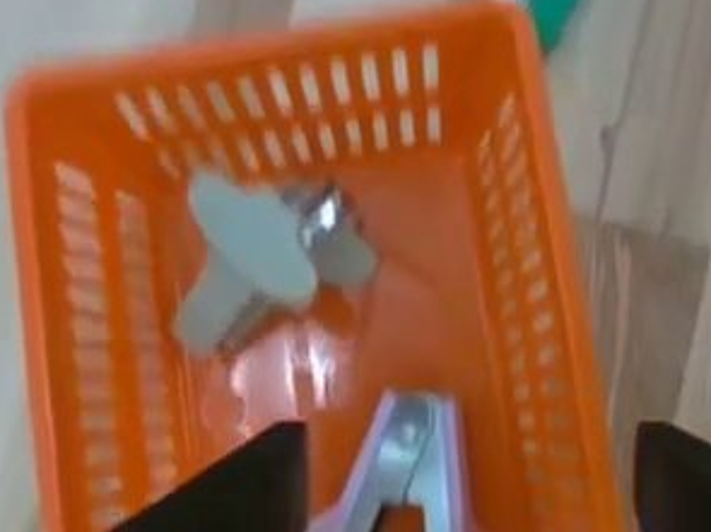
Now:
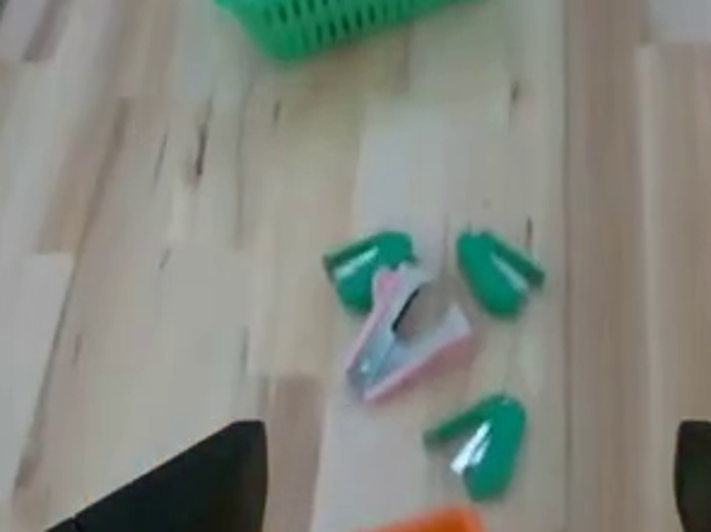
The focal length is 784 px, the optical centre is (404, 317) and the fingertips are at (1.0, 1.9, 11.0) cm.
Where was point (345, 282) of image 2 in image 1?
out of view
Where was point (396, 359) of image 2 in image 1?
out of view
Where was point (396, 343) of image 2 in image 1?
out of view
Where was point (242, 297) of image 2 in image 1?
out of view
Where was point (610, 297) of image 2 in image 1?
out of view
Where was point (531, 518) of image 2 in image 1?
[579, 94]
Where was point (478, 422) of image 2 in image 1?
out of view
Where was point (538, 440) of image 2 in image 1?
out of view
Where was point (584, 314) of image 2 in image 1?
out of view
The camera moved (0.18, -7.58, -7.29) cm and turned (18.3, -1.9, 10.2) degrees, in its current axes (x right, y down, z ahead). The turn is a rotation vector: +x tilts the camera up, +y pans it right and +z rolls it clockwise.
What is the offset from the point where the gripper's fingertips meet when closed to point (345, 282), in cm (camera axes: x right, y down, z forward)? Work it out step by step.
Match in image 1: out of view, so can't triangulate
Depth ≈ 33.2 cm
Right of the camera = (x - centre x) * depth / focal length = (345 - 404) * 33.2 / 784 = -2.5 cm
Down from the camera = (y - centre y) * depth / focal length = (282 - 317) * 33.2 / 784 = -1.5 cm
From the fingertips = (right, down, depth) - fingertips = (-2.5, -1.5, 33.2) - (1.0, 1.9, 11.0) = (-3.5, -3.4, 22.2) cm
Between the fingers? no
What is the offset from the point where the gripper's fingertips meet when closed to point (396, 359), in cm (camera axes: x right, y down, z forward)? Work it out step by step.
Match in image 1: out of view, so can't triangulate
Depth ≈ 31.8 cm
Right of the camera = (x - centre x) * depth / focal length = (396 - 404) * 31.8 / 784 = -0.3 cm
Down from the camera = (y - centre y) * depth / focal length = (359 - 317) * 31.8 / 784 = 1.7 cm
From the fingertips = (right, down, depth) - fingertips = (-0.3, 1.7, 31.8) - (1.0, 1.9, 11.0) = (-1.3, -0.2, 20.8) cm
Between the fingers? no
